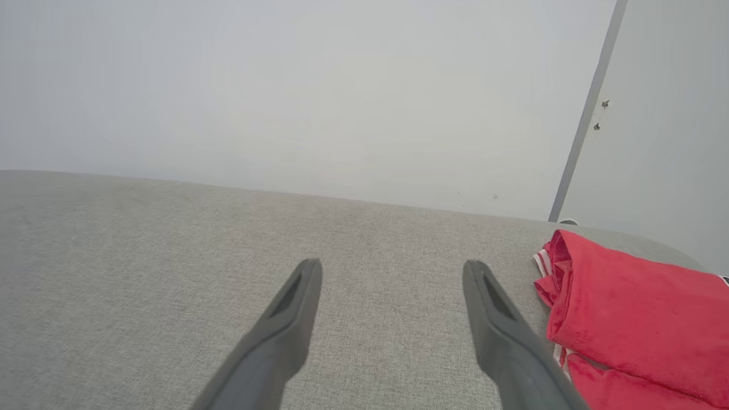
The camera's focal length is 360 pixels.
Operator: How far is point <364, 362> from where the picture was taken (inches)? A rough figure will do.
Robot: 9 in from the camera.
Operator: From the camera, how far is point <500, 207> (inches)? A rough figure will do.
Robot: It's about 25 in away.
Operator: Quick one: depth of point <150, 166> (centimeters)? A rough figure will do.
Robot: Depth: 71 cm.
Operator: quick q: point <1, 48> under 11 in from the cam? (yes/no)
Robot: no
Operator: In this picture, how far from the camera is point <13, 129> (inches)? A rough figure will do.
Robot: I'd estimate 28 in.
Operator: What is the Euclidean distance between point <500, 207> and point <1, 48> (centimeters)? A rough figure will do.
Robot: Around 95 cm.
